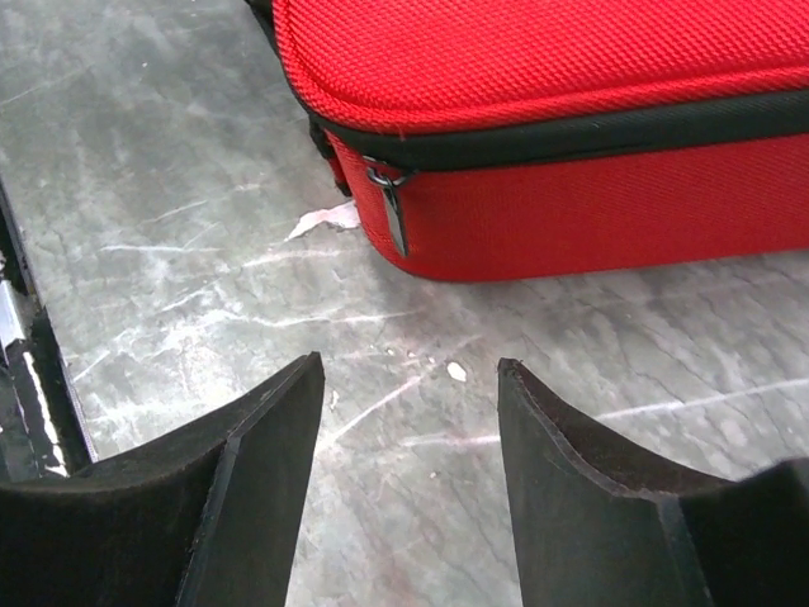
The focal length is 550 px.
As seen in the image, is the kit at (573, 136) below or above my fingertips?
above
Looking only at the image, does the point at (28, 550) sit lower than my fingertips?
yes
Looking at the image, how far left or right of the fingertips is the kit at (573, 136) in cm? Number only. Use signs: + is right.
+3.9
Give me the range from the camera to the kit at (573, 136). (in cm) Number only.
12.6
